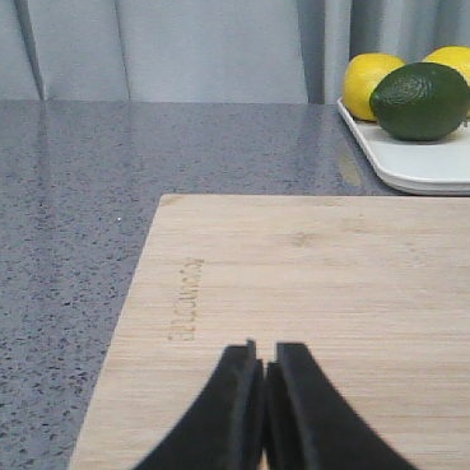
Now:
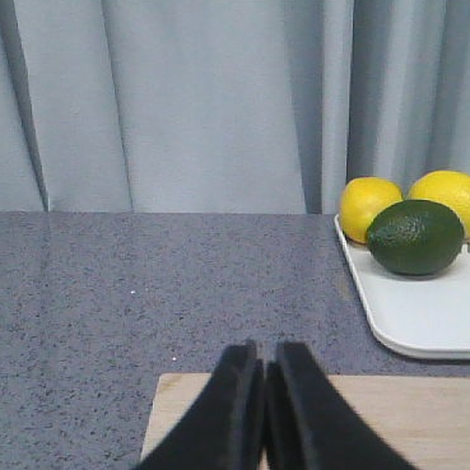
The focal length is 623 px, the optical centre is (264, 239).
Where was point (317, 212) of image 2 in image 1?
[320, 102]
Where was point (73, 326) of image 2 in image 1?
[72, 177]
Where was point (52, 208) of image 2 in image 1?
[49, 97]
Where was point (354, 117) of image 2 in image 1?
[357, 1]
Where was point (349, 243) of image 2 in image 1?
[354, 120]
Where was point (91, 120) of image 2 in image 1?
[86, 1]
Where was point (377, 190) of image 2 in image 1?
[382, 63]
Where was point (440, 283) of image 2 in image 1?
[446, 145]
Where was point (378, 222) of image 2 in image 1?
[384, 83]
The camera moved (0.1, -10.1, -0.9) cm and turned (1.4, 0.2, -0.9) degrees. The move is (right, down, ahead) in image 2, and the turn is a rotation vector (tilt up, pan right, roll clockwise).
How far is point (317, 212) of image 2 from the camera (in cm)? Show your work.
Match in image 1: (320, 102)
Lens distortion: small
With the camera's turn undone = (320, 102) rotated by (-1.4, -0.2, 0.9) degrees = (320, 119)
Parallax in y = 119 - 212 = -93 px
Pixels from centre = 119 - 239 = -120 px
Depth = (focal length * move down - pixels from centre * move ahead) / parallax = (623 * (-10.1) - (-120) * (-0.9)) / (-93) = (-6292.3 - 108) / (-93) = -6400.3 / (-93) = 68.8 cm
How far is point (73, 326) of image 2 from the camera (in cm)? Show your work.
Match in image 1: (72, 177)
Lens distortion: small
With the camera's turn undone = (72, 177) rotated by (-1.4, -0.2, 0.9) degrees = (71, 189)
Parallax in y = 189 - 326 = -137 px
Pixels from centre = 189 - 239 = -50 px
Depth = (focal length * move down - pixels from centre * move ahead) / parallax = (623 * (-10.1) - (-50) * (-0.9)) / (-137) = (-6292.3 - 45) / (-137) = -6337.3 / (-137) = 46.3 cm
